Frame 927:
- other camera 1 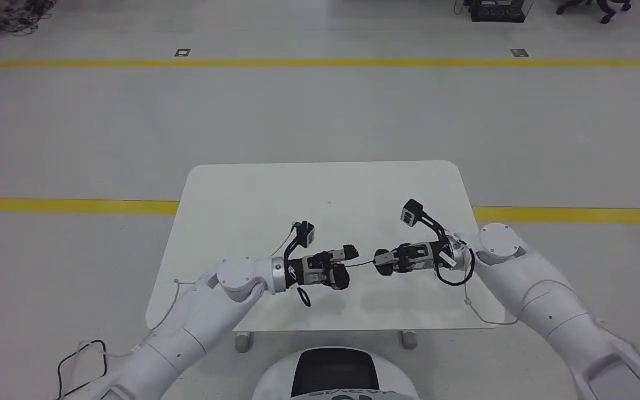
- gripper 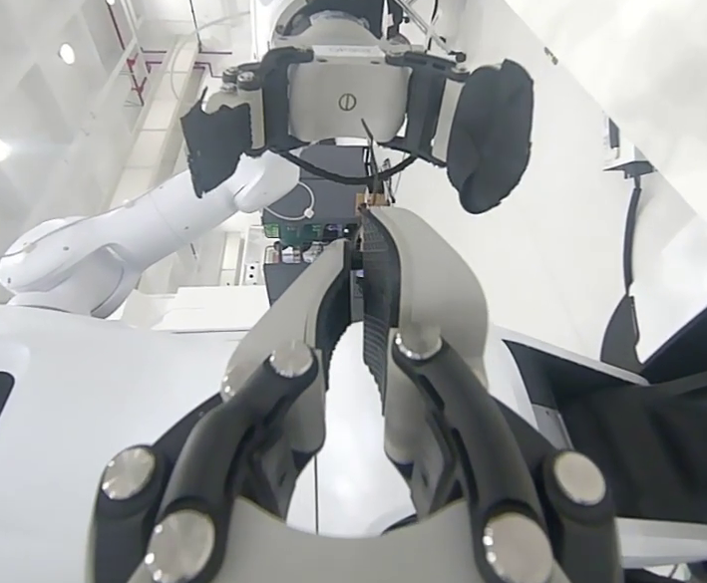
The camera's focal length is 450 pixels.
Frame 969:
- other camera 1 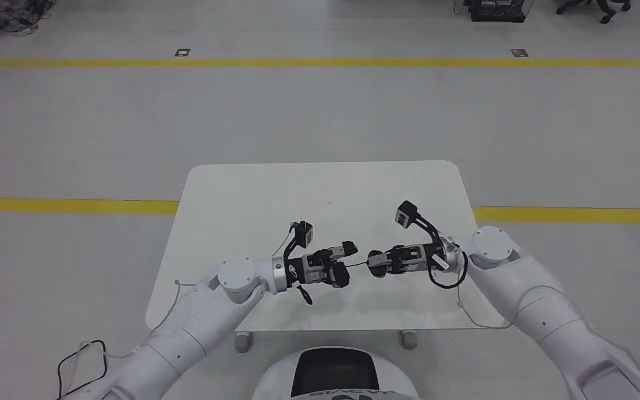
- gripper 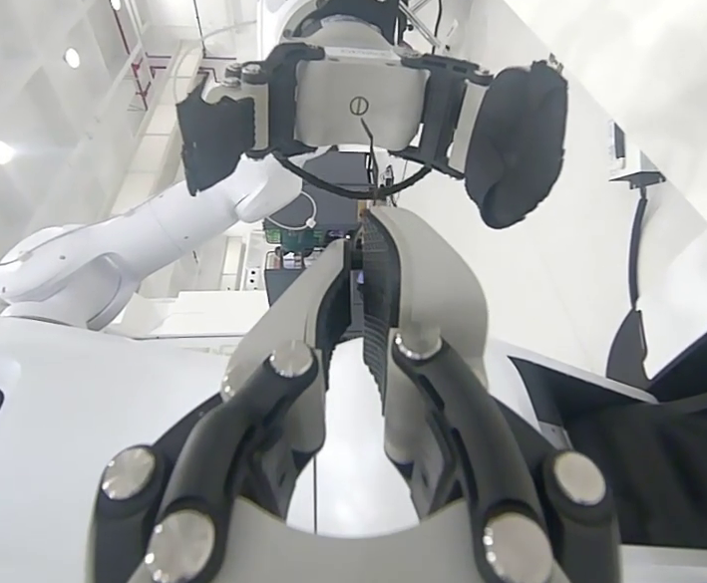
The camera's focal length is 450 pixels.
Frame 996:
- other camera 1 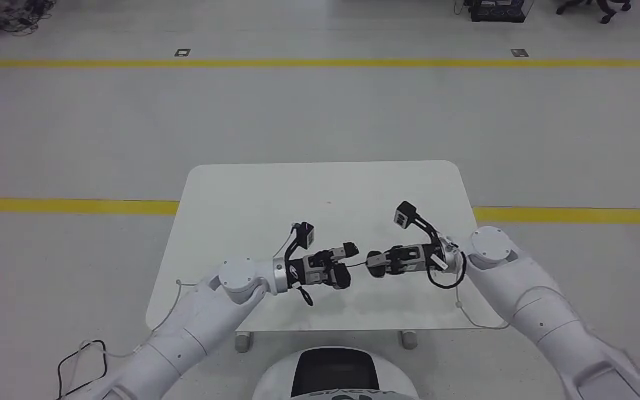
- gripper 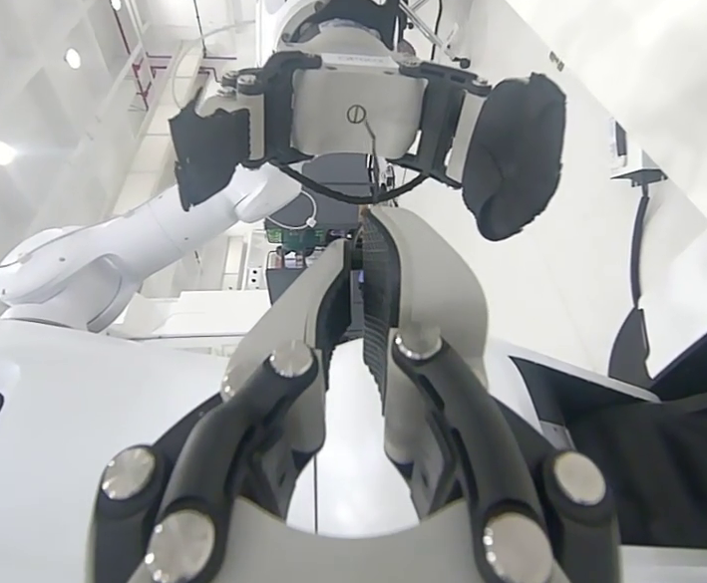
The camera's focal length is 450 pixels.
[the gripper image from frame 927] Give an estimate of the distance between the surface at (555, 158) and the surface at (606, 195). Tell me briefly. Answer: Close to 32.8 centimetres.
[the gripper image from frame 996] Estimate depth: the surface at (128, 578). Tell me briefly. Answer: 6.6 centimetres or so.
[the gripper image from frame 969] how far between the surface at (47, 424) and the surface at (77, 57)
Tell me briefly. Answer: The distance is about 689.2 centimetres.
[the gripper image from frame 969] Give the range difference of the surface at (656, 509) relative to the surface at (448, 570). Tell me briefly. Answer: The surface at (656, 509) is farther by 55.1 centimetres.
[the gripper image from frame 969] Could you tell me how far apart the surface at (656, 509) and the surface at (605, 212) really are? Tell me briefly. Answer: Straight line: 102.4 centimetres.
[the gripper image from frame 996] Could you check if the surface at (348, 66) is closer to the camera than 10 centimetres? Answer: No.
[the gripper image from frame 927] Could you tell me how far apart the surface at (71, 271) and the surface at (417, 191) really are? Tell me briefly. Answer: ~331.7 centimetres
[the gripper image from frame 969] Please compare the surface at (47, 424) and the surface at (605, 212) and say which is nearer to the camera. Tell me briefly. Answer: The surface at (47, 424) is nearer the lens.
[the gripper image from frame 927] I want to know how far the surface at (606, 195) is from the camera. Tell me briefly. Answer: Around 137.1 centimetres.
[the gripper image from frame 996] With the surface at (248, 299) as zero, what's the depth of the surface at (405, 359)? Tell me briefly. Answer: Just about -540.3 centimetres.
